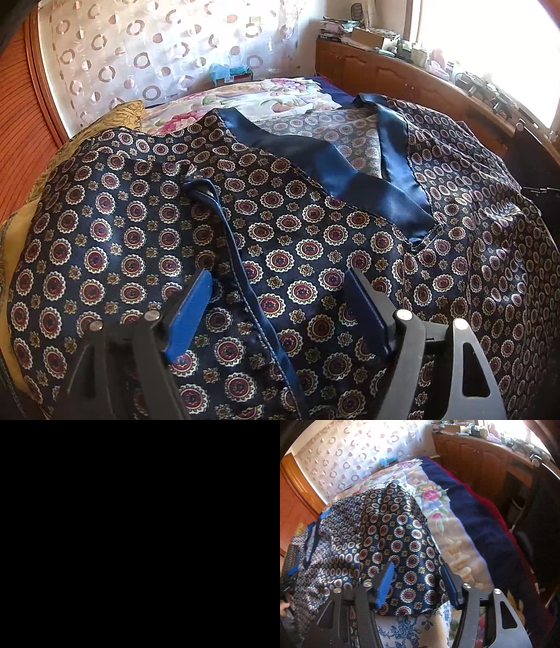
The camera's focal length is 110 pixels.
pixel (465,603) range from camera ... 5.7 cm.
camera-to-navy cover at (481,518) distance ... 41.6 cm.
nearest pick (pixel (451,522), the floral blanket at (434,502)) ... Pixel (451,522).
pixel (355,462) or pixel (434,600) farther away ... Pixel (355,462).
pixel (437,503) depth (from camera) ... 54.8 cm.
lens-to-pixel (417,622) distance ... 8.8 cm.
the floral blanket at (434,502) to the navy cover at (481,518) straight line ... 26.0 cm.
